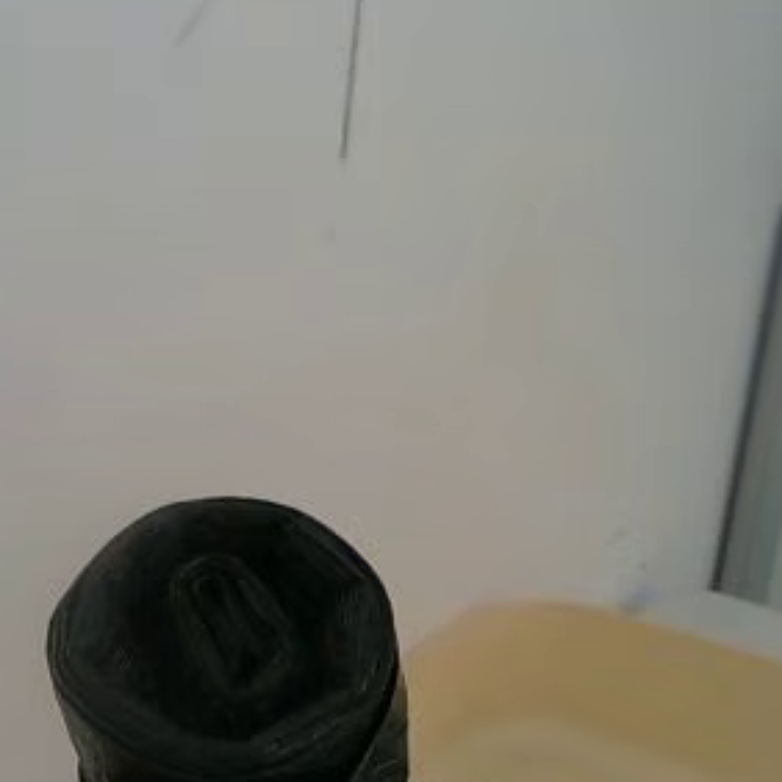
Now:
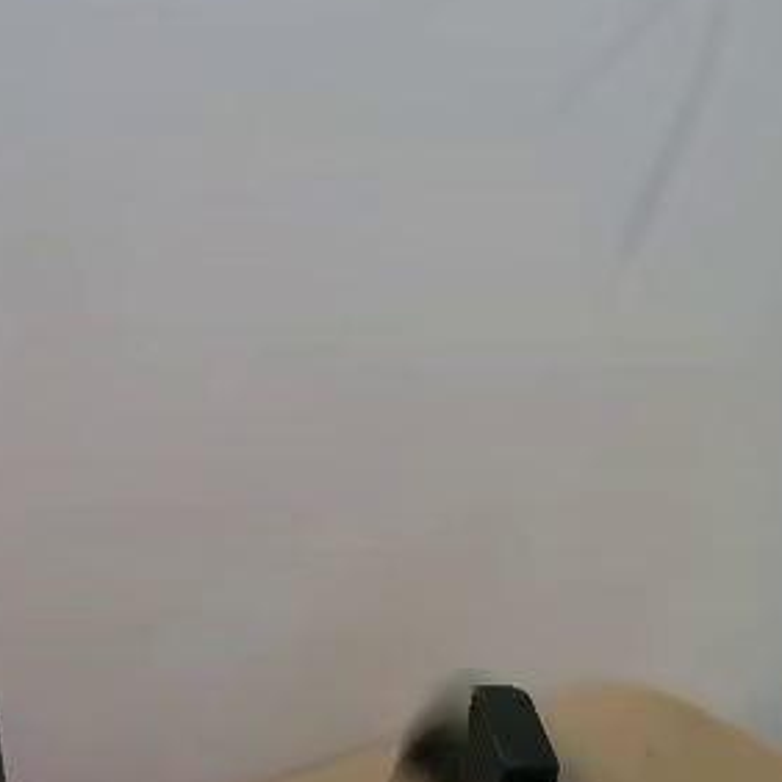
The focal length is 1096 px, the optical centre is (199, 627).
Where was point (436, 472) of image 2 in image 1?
[216, 459]
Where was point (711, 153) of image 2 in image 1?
[414, 2]
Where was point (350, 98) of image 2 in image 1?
out of view
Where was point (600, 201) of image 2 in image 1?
[301, 95]
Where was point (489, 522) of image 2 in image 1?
[298, 489]
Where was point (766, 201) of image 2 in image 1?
[494, 37]
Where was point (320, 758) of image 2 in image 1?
out of view
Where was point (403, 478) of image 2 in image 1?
[178, 479]
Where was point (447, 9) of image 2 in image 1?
out of view
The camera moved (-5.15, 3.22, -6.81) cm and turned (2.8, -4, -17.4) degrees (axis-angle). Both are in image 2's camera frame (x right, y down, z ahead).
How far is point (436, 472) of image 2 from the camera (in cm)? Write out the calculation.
Match in image 1: (216, 459)
Lens distortion: small
Without the rotation = (216, 459) rotated by (-2.8, 4, 17.4) degrees = (333, 536)
Disparity in x = 333 - 436 = -103 px
Pixels from centre = 333 - 199 = 134 px
Depth = (focal length * move right - pixels from centre * move ahead) / disparity = (1096 * (-5.15) - 134 * (-6.81)) / (-103) = (-5644.4 - (-912.54)) / (-103) = -4731.86 / (-103) = 45.9 cm
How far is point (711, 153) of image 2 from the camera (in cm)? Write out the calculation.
Match in image 1: (414, 2)
Lens distortion: too large to triangulate
Estimated depth ~ 44.2 cm
